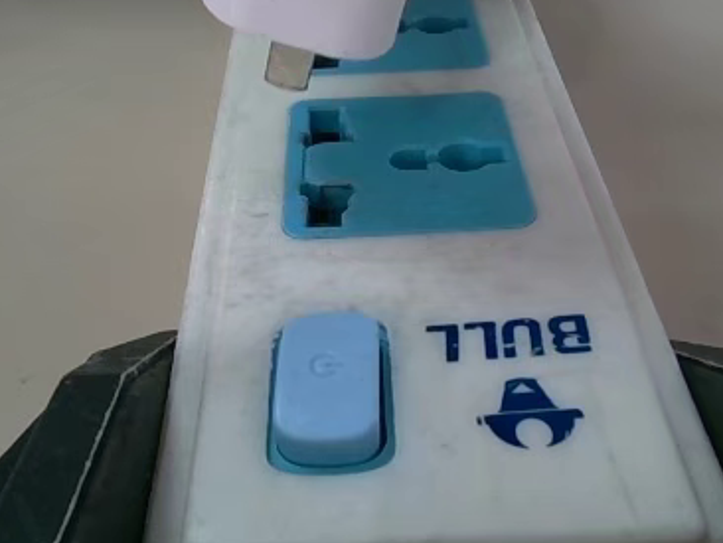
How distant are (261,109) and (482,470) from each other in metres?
0.069

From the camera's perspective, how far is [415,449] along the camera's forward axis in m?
0.073

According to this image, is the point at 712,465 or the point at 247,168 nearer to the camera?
the point at 712,465

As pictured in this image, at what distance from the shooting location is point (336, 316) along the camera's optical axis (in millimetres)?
81

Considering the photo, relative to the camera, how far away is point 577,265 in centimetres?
9.0

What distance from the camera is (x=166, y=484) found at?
0.072 metres

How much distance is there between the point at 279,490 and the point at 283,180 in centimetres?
4.7

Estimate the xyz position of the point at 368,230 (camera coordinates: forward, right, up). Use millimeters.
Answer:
(96, 1, 5)

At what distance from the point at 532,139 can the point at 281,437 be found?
2.33 inches

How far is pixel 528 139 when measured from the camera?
0.358 feet

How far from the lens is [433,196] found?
10.0 cm

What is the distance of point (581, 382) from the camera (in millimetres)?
78

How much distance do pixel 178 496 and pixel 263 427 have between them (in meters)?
0.010

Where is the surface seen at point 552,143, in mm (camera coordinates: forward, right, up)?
(109, 26, 18)

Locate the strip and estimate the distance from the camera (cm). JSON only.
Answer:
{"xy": [421, 305], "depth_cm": 8.6}

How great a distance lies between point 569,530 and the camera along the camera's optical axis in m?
0.067

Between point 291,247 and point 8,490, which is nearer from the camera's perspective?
point 8,490
